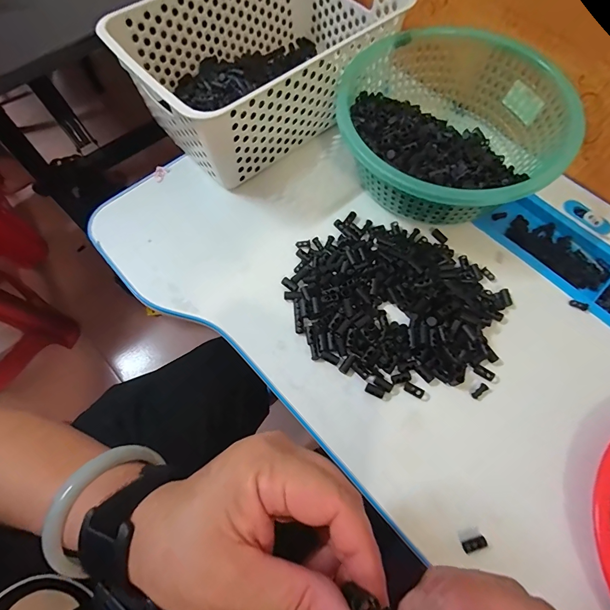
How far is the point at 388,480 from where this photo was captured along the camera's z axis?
31.2cm

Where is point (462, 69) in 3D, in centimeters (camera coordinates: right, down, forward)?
(19.5, -29.2, 44.3)

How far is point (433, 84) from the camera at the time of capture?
18.09 inches

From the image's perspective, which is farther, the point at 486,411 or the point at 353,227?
the point at 353,227

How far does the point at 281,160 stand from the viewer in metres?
0.44

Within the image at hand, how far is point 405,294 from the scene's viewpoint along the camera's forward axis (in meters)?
0.36

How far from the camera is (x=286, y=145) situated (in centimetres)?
42.9

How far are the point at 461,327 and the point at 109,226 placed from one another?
1.303 feet

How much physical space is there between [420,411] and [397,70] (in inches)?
15.91

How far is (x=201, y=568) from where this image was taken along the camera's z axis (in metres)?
0.14

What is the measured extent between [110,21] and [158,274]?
0.28 meters

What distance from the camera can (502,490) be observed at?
0.30 metres

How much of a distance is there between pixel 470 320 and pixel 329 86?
0.30 metres

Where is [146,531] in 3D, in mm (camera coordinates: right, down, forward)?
(-70, 101, 159)

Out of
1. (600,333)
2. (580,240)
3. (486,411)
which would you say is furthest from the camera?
(580,240)

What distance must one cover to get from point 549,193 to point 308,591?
0.49 m

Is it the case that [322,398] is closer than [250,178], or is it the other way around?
[322,398]

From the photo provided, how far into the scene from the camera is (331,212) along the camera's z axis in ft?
1.37

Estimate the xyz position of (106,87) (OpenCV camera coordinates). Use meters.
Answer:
(-0.694, -0.759, 1.248)

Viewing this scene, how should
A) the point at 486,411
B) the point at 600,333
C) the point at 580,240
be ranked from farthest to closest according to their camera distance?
the point at 580,240 > the point at 600,333 > the point at 486,411

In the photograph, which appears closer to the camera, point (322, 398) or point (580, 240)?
point (322, 398)

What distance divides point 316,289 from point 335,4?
42.2cm

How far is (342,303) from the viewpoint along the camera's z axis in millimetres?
353
